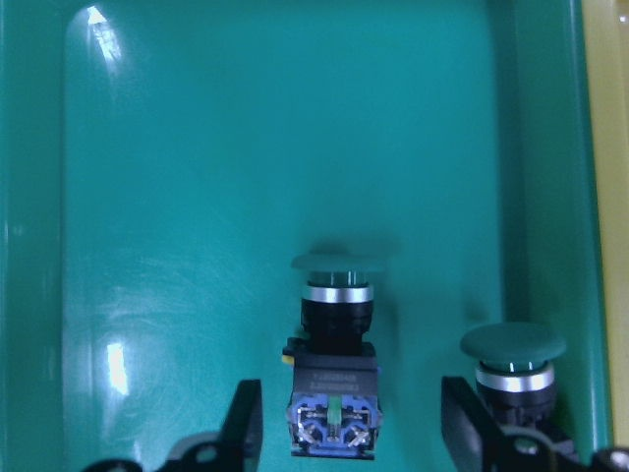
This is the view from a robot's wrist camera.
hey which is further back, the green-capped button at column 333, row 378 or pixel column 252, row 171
Pixel column 252, row 171.

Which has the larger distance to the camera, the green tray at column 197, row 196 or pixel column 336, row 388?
The green tray at column 197, row 196.

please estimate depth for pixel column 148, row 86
21 centimeters.

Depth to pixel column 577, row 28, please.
19 centimeters.

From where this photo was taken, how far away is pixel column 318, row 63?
21 centimeters.

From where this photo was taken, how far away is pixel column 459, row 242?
21 centimeters.

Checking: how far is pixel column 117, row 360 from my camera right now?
20 centimeters.

